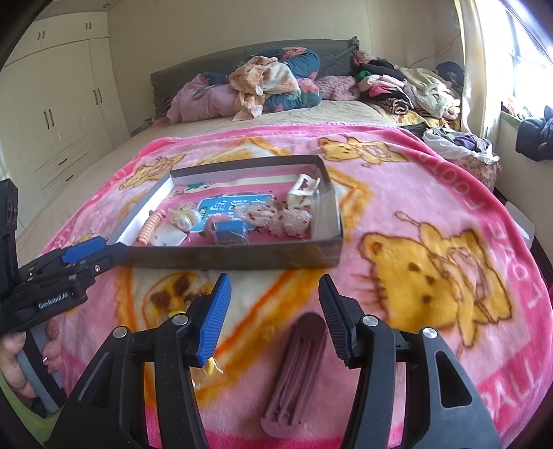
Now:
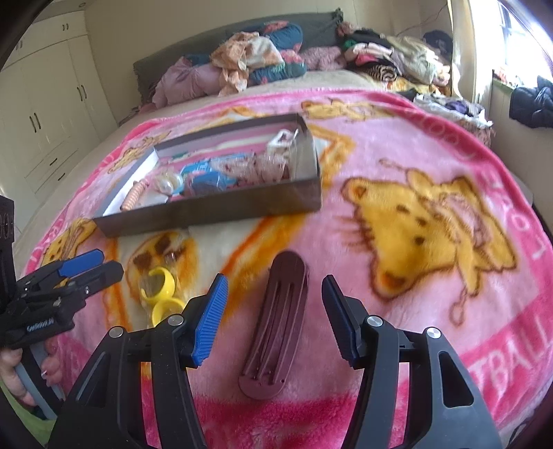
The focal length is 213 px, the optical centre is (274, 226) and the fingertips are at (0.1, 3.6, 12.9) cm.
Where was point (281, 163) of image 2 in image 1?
[306, 220]
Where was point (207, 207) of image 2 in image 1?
[230, 256]
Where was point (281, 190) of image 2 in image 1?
[305, 248]
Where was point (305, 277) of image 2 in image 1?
[325, 335]
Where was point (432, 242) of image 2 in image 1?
[438, 300]
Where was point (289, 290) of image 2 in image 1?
[309, 347]
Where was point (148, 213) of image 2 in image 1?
[167, 252]
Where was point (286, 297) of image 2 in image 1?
[306, 352]
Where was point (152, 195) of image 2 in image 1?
[169, 229]
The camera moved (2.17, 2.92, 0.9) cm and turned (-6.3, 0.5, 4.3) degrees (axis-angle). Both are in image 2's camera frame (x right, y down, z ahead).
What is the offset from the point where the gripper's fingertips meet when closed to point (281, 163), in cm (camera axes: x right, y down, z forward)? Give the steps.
In image 1: (306, 220)
Lens distortion: small
With the camera's turn undone = (306, 220) rotated by (6.3, -0.5, -4.3) degrees = (303, 194)
Disparity in y = 194 − 163 = 31 px
Pixels from centre = 194 − 226 = -32 px
Depth = (focal length × move down − pixels from centre × move ahead) ÷ disparity = (213 × 2.92 − (-32) × 0.9) ÷ 31 = (621.96 − (-28.8)) ÷ 31 = 650.76 ÷ 31 = 21.0 cm
Right of the camera ≈ 0.8 cm
Down from the camera ≈ -6.4 cm
From the fingertips = (right, down, depth) − fingertips = (0.8, -6.4, 21.0) − (0.1, 3.6, 12.9) = (0.7, -10.0, 8.1) cm
Is that point where the fingertips would close? no
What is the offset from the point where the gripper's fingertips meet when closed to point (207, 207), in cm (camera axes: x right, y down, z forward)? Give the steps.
In image 1: (230, 256)
Lens distortion: small
With the camera's turn undone = (230, 256) rotated by (6.3, -0.5, -4.3) degrees = (230, 236)
Disparity in y = 236 − 207 = 29 px
Pixels from centre = 236 − 226 = 10 px
Depth = (focal length × move down − pixels from centre × move ahead) ÷ disparity = (213 × 2.92 − 10 × 0.9) ÷ 29 = (621.96 − 9) ÷ 29 = 612.96 ÷ 29 = 21.1 cm
Right of the camera ≈ -6.9 cm
Down from the camera ≈ -1.9 cm
From the fingertips = (right, down, depth) − fingertips = (-6.9, -1.9, 21.1) − (0.1, 3.6, 12.9) = (-7.0, -5.5, 8.2) cm
Is that point where the fingertips would close? no
